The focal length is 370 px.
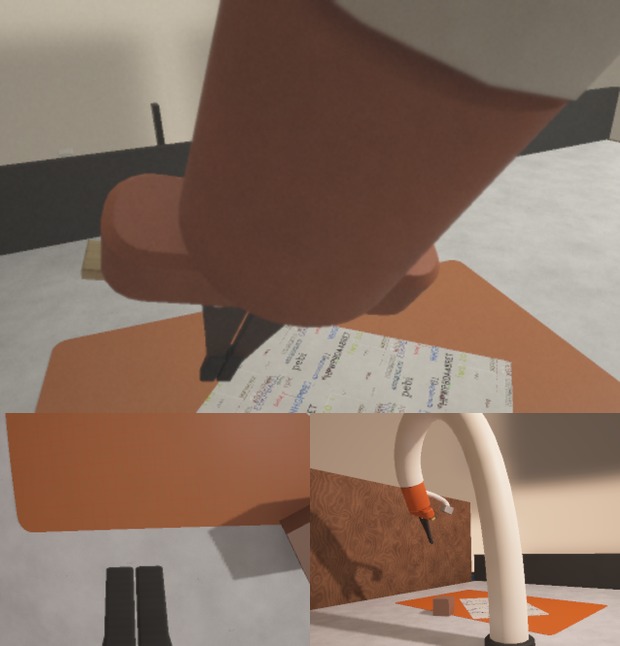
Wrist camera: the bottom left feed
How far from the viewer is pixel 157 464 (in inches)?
11.77

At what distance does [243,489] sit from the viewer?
289mm

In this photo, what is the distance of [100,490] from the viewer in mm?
314

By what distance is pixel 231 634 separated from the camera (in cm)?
31.9
